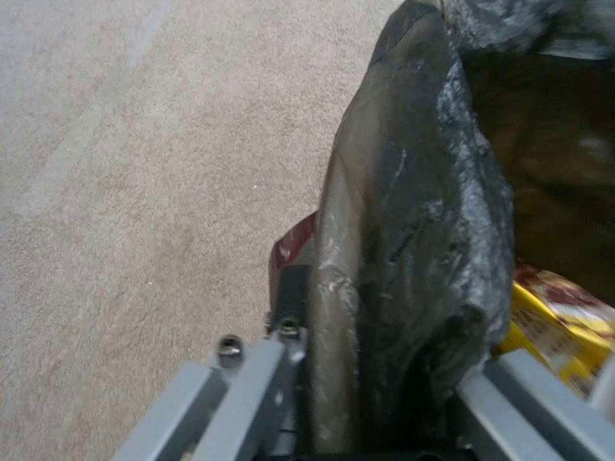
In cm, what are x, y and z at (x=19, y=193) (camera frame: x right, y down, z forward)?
(-46.5, -4.9, 50.0)

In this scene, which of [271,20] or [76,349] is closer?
[76,349]

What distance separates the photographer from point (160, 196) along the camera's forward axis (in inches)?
18.75

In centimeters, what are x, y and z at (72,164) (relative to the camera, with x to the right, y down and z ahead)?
(-39.3, -8.6, 51.9)

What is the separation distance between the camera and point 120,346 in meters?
0.382

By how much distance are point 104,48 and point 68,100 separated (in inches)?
4.76

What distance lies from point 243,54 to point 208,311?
39.9 cm

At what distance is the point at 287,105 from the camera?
53.5 centimetres

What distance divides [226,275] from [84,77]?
0.482 meters

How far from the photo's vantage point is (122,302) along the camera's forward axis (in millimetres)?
406

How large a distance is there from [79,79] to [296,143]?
46.5 centimetres

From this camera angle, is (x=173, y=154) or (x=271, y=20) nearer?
(x=173, y=154)

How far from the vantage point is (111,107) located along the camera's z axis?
0.571 metres

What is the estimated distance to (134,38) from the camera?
0.652m

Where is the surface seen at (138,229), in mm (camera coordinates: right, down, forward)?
(-246, -4, 454)

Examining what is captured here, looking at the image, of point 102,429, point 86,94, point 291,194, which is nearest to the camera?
point 102,429

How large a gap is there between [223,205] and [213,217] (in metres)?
0.020

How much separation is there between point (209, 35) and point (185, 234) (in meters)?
0.363

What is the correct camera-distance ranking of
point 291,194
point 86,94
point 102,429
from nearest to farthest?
1. point 102,429
2. point 291,194
3. point 86,94

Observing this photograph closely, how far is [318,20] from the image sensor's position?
62.8 centimetres

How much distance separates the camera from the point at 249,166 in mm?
486

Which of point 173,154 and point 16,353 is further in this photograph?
point 173,154

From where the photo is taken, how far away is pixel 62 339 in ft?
1.286
